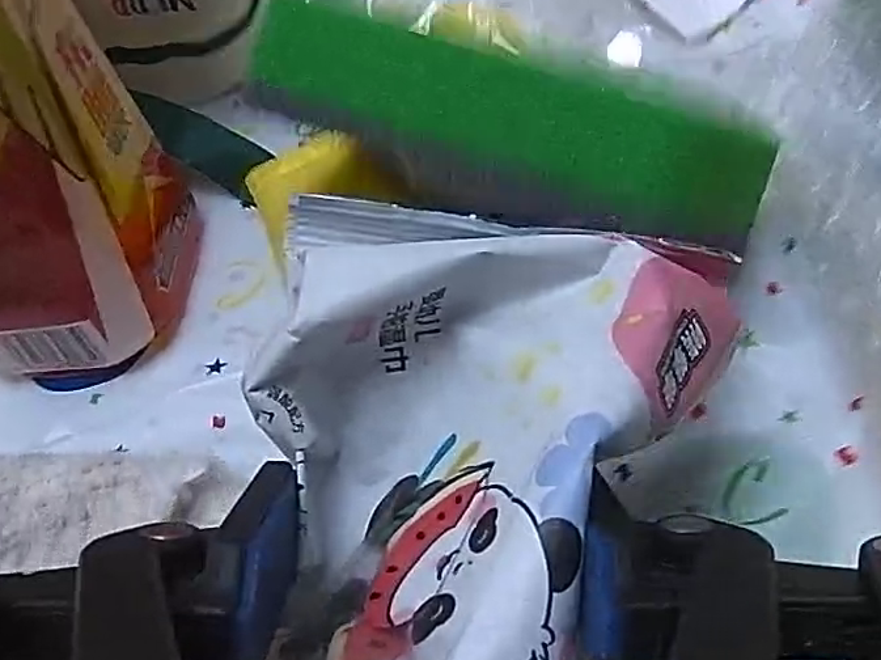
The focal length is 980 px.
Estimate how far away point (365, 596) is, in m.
0.122
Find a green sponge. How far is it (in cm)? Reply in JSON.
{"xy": [533, 140], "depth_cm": 18.7}
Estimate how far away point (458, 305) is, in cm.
13.7
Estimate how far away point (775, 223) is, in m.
0.222
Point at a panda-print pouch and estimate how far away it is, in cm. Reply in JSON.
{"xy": [445, 389], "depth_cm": 13.5}
